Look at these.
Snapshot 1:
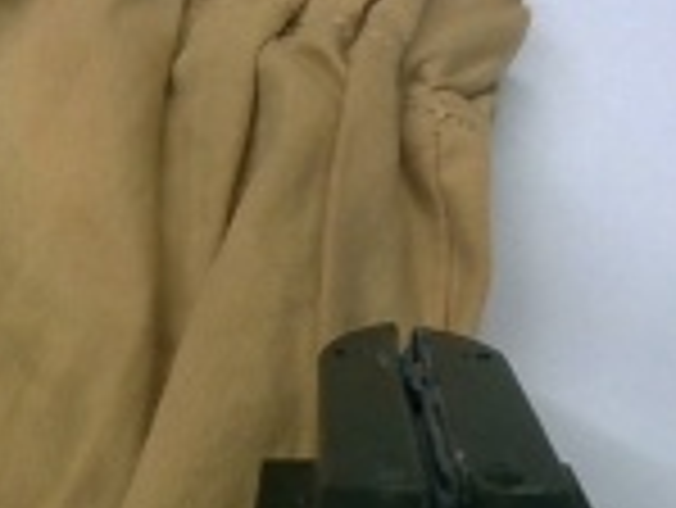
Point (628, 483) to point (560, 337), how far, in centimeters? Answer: 2.3 centimeters
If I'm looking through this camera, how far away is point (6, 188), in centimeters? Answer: 12.8 centimeters
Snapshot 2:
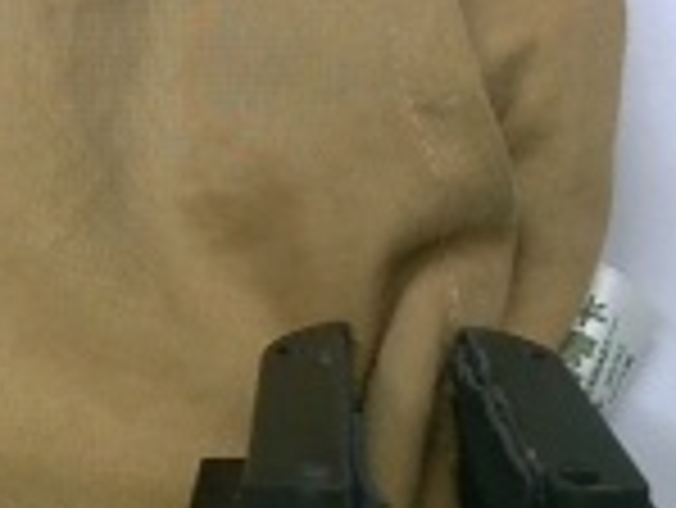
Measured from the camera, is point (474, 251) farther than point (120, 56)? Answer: no
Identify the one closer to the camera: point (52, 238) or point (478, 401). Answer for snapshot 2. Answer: point (478, 401)
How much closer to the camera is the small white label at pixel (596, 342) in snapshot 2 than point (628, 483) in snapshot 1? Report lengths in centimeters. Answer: 2.2 centimeters
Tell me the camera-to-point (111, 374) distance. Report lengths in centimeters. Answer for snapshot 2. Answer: 10.5 centimeters
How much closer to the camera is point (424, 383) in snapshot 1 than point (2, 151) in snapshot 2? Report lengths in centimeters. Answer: 2.6 centimeters
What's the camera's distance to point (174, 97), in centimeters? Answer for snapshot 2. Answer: 12.3 centimeters
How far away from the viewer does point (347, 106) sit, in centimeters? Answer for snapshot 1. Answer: 12.6 centimeters
